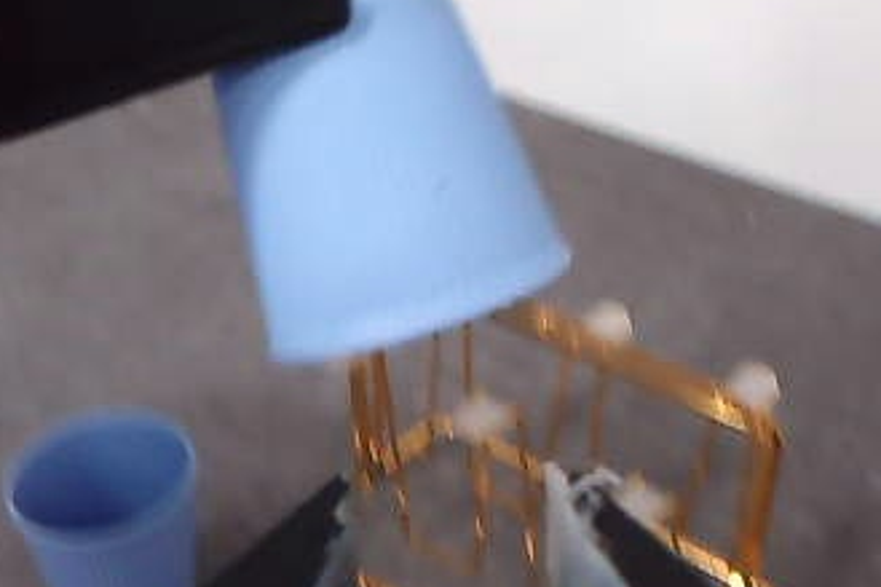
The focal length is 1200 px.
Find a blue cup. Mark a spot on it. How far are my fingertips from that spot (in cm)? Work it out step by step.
Where the fingertips would meet: pixel (472, 505), depth ≈ 13.4 cm
Blue cup: pixel (389, 197), depth ≈ 25.2 cm
Forward = object depth - fingertip depth = 25.2 - 13.4 = 11.8 cm
Right of the fingertips ≈ -1.8 cm
Down from the fingertips ≈ -4.2 cm
Total distance = √(forward² + right² + down²) = √(11.8² + (-1.8)² + (-4.2)²) = 12.7 cm
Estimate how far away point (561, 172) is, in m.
0.961
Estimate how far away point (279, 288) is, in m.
0.264
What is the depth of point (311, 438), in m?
0.715
